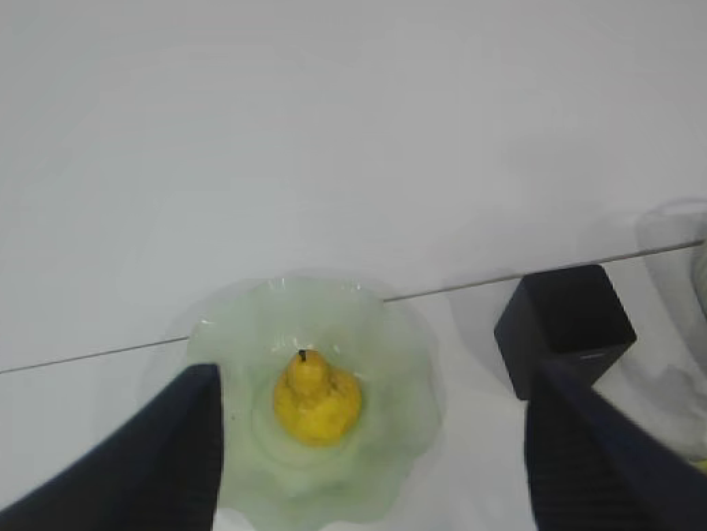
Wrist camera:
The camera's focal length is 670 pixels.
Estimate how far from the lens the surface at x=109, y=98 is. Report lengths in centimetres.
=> About 77.3 centimetres.
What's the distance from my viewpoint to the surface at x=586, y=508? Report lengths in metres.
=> About 0.094 metres.
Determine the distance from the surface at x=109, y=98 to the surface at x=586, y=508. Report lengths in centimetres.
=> About 78.1 centimetres.
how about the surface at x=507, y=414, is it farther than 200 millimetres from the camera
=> Yes.
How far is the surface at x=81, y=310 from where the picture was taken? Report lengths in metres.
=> About 0.635 metres.
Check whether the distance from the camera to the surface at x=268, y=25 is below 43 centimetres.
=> No.
